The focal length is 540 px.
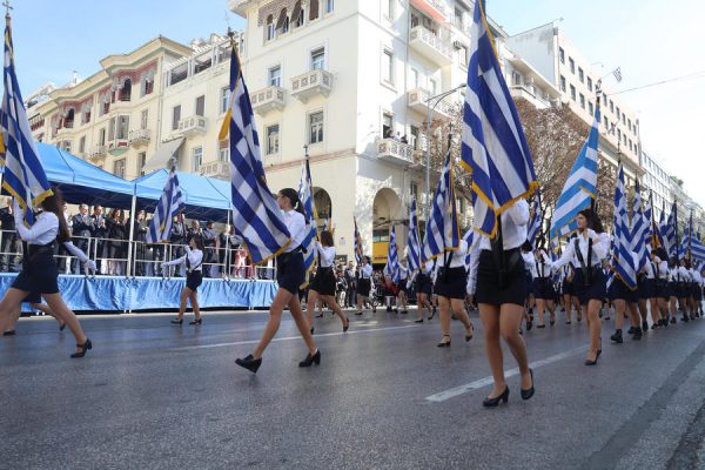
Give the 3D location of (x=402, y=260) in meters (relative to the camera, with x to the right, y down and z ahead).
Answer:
(2.39, 1.21, 25.61)

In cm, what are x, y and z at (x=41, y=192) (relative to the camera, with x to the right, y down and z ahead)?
(-380, -52, 654)

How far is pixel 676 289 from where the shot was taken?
14609 millimetres

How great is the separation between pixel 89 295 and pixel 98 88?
116 feet

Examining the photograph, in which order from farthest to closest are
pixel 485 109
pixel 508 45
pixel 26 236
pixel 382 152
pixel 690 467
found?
1. pixel 508 45
2. pixel 382 152
3. pixel 26 236
4. pixel 485 109
5. pixel 690 467

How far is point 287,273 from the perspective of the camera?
5.64 meters

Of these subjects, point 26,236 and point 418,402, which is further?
point 26,236

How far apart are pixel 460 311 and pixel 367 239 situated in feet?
61.6

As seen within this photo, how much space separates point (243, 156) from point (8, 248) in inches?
402

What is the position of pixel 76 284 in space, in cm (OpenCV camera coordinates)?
(-695, 126, 1350)

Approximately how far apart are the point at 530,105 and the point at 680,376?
1070 inches

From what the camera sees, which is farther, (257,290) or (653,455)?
(257,290)

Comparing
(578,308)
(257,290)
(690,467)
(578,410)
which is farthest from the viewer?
(257,290)

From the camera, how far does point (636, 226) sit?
10820 millimetres

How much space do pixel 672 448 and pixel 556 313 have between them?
15.9 meters

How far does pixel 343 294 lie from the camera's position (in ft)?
80.4

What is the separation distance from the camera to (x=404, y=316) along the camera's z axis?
16.6 meters

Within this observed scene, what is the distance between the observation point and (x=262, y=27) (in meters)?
31.9

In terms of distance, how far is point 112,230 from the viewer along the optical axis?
1638cm

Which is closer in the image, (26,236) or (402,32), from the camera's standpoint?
(26,236)

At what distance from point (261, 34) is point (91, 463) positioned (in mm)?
32208

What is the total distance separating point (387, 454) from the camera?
302cm

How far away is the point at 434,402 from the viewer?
14.1 ft
